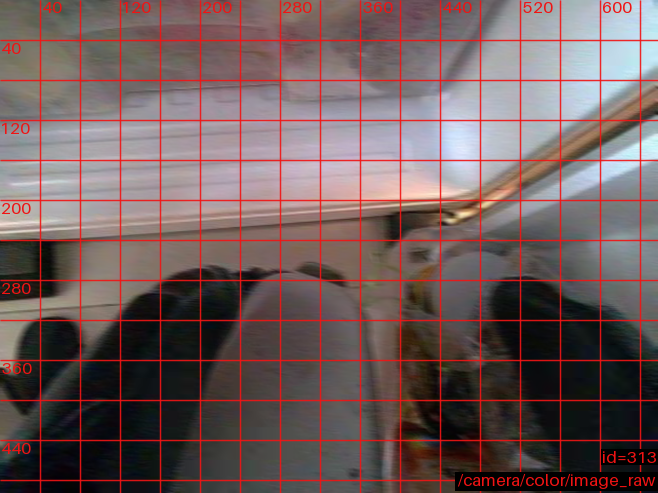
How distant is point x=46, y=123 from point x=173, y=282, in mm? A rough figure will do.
about 458 millimeters
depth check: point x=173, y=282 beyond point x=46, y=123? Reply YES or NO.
NO
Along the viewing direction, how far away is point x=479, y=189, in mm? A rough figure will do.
about 431 millimeters
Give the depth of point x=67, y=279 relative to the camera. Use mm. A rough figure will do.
about 530 millimeters
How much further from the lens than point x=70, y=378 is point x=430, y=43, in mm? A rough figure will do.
about 312 millimeters
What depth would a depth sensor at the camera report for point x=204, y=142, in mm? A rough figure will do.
about 443 millimeters
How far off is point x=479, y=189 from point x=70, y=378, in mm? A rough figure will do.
about 426 millimeters
